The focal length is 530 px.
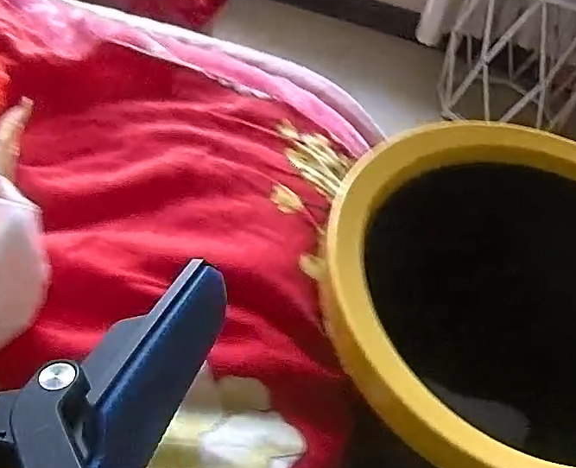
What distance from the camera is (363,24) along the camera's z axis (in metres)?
1.56

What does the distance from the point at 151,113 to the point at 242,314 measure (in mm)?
155

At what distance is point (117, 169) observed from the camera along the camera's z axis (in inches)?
12.06

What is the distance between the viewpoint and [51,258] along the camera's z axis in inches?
9.59

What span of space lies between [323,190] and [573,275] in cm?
21.5

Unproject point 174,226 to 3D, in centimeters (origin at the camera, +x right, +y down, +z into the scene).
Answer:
(-6.1, -0.2, 28.4)

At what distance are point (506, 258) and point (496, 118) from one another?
0.98 meters

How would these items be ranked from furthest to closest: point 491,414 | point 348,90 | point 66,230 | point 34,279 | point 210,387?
point 348,90
point 491,414
point 66,230
point 210,387
point 34,279

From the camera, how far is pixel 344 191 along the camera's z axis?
0.946ft

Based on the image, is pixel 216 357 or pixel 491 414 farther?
pixel 491 414

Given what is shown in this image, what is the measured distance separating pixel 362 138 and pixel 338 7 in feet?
4.30

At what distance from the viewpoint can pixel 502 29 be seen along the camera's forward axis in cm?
116.7

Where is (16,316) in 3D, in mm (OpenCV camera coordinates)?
(-111, 38, 194)

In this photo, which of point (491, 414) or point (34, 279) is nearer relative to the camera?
point (34, 279)

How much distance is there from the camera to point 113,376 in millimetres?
86

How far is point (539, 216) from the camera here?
37.1cm

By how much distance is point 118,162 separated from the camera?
310 mm

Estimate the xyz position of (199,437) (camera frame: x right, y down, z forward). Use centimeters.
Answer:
(-4.1, 8.6, 21.2)

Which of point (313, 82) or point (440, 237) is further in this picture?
point (313, 82)

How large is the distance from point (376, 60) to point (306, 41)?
0.699 feet

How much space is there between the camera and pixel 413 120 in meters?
1.26

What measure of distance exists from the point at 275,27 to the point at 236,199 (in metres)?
1.34

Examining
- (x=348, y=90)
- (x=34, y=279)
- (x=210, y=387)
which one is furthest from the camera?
(x=348, y=90)
